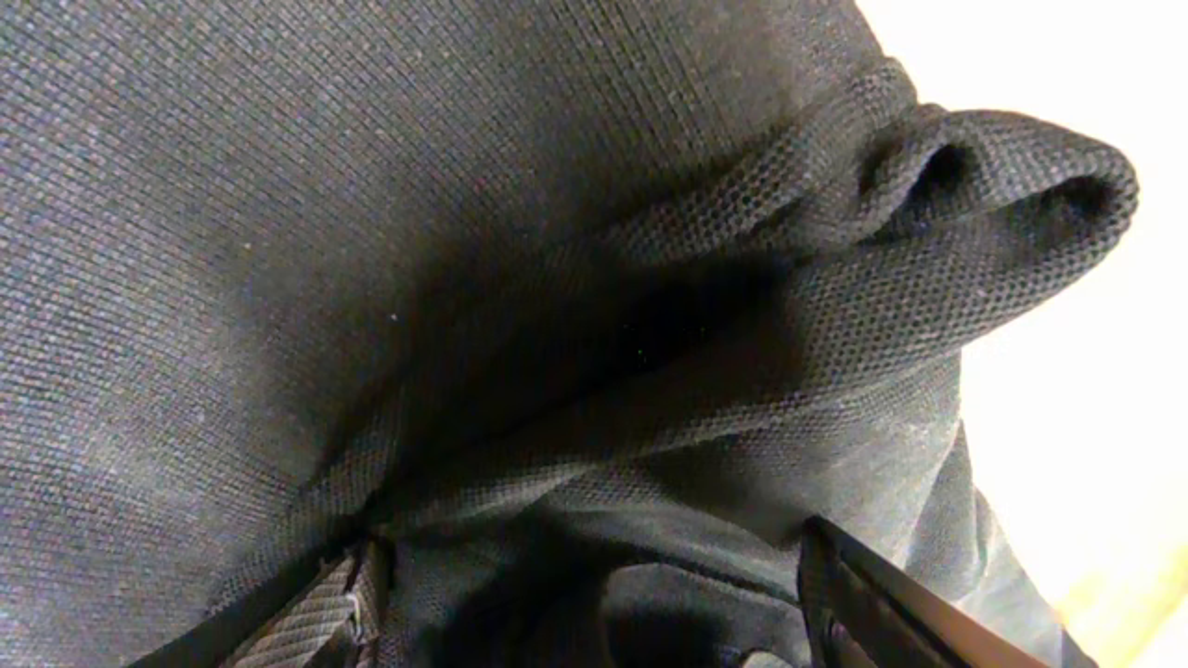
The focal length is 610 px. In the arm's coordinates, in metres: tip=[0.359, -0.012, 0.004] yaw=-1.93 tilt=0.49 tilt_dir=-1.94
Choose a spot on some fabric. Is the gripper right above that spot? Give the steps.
Fabric: at (509, 281)
Where the gripper would land: (580, 535)
Error right in the picture ≈ -0.006 m
Error up in the picture ≈ 0.042 m
Picture right, in the arm's axes = (cos(yaw), sin(yaw)) = (cos(-1.93), sin(-1.93)) = (-0.352, -0.936)
Picture up, in the arm's axes = (-sin(yaw), cos(yaw)) = (0.936, -0.352)
Move = error right * picture right + error up * picture up = -0.006 * (-0.352, -0.936) + 0.042 * (0.936, -0.352) = (0.041, -0.009) m
New position = tip + move = (0.359, -0.012) + (0.041, -0.009) = (0.400, -0.021) m
Distance to move = sqrt(0.041^2 + (-0.009)^2) = 0.042 m
Lined up (within 0.02 m)? 0.042 >= 0.02, so no
